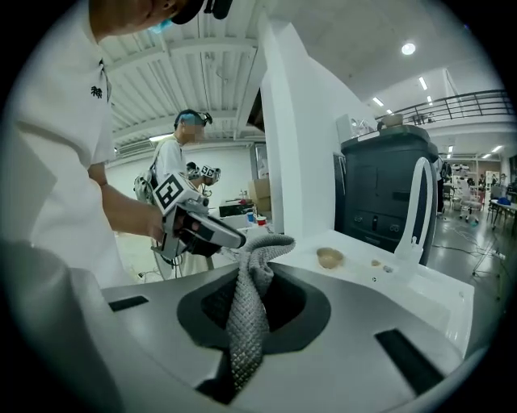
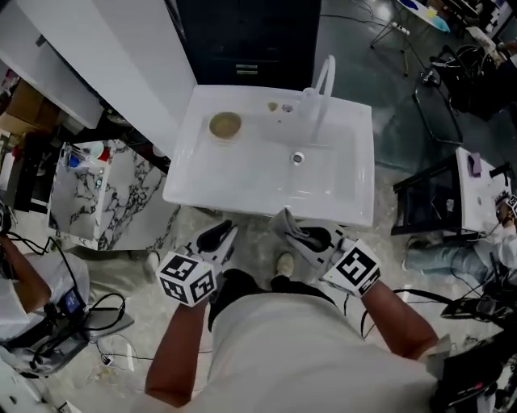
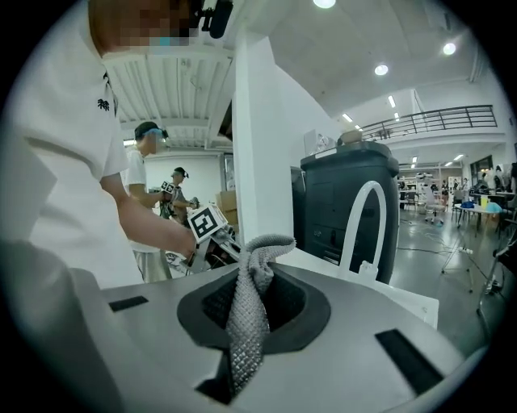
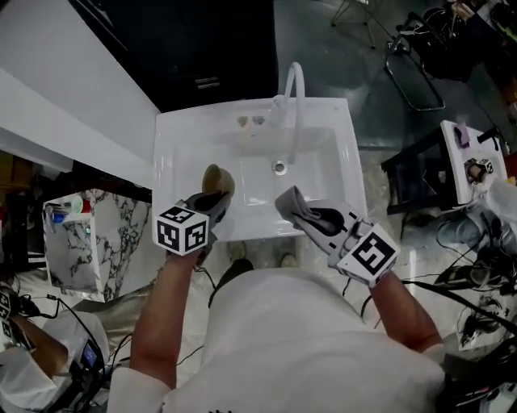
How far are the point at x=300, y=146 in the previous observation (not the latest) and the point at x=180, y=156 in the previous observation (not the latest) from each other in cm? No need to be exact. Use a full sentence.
The point at x=180, y=156 in the previous observation (not the latest) lies at a distance from the point at x=300, y=146 in the previous observation (not the latest) of about 326 centimetres.

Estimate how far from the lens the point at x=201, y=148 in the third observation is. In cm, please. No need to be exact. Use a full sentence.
From where the picture was taken, the point at x=201, y=148 in the third observation is about 336 centimetres away.

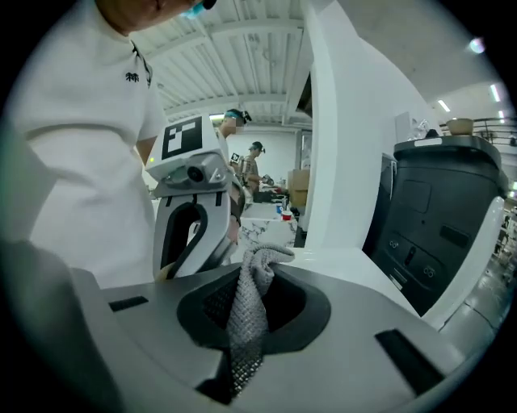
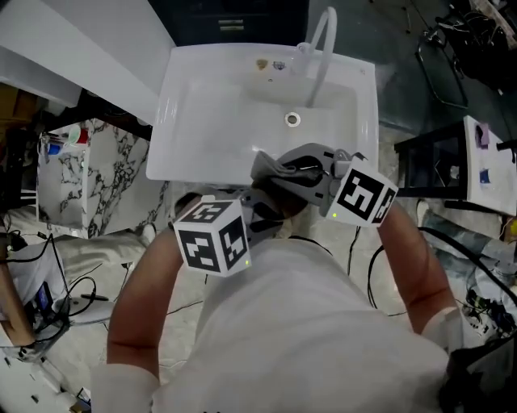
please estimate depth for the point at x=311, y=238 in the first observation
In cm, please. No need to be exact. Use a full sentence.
The point at x=311, y=238 in the first observation has a depth from the camera of 62 centimetres.

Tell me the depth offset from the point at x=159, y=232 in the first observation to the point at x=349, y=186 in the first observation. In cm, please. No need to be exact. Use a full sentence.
The extra depth of the point at x=349, y=186 in the first observation over the point at x=159, y=232 in the first observation is 50 centimetres.

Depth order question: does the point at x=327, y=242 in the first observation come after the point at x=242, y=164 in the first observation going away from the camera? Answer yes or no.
no

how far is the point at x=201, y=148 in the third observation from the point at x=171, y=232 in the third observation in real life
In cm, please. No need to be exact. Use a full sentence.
As the crow flies, the point at x=171, y=232 in the third observation to the point at x=201, y=148 in the third observation is 388 centimetres.

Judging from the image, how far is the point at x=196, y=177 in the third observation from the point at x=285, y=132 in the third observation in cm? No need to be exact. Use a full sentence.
The estimated distance from the point at x=285, y=132 in the third observation to the point at x=196, y=177 in the third observation is 324 centimetres.

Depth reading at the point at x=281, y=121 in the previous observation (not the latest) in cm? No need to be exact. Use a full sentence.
From the look of it, the point at x=281, y=121 in the previous observation (not the latest) is 319 centimetres from the camera.

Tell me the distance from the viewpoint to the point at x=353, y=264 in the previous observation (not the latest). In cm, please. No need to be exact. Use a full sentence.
The camera depth at the point at x=353, y=264 in the previous observation (not the latest) is 41 centimetres.

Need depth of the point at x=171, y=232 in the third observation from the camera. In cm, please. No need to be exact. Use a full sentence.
The point at x=171, y=232 in the third observation is at a depth of 25 centimetres.

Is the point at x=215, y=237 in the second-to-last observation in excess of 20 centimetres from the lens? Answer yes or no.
no

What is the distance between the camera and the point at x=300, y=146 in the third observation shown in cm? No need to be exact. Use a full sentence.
The z-distance from the camera to the point at x=300, y=146 in the third observation shown is 203 centimetres.

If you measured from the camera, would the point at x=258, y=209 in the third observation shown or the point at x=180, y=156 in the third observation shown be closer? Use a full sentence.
Comparing how far the point at x=258, y=209 in the third observation shown and the point at x=180, y=156 in the third observation shown are from the camera, the nearer is the point at x=258, y=209 in the third observation shown.

